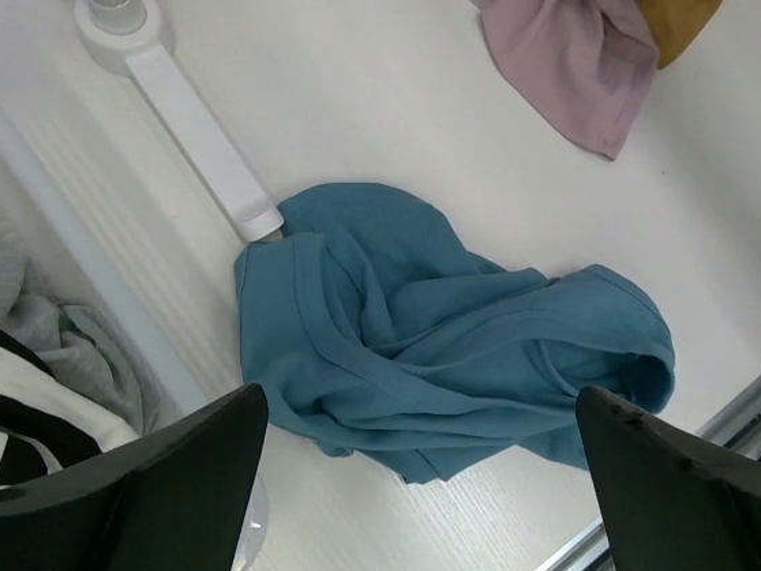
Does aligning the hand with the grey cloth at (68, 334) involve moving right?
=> No.
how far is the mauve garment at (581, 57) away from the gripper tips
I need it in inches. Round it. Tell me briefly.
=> About 16 inches from the mauve garment at (581, 57).
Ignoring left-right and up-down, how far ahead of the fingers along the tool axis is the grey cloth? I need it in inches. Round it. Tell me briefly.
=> The grey cloth: 4 inches.
